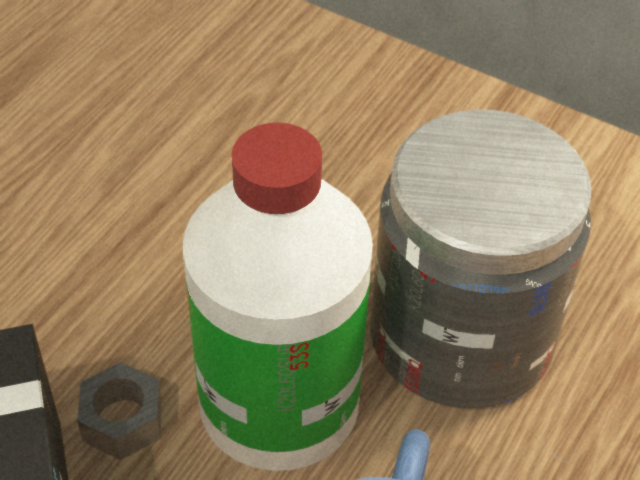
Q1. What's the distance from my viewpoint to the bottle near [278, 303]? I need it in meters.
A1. approx. 0.41 m

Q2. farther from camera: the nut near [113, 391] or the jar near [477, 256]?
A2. the nut

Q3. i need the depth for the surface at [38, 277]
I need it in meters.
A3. approx. 0.55 m

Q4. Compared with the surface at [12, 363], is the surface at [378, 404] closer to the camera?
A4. no

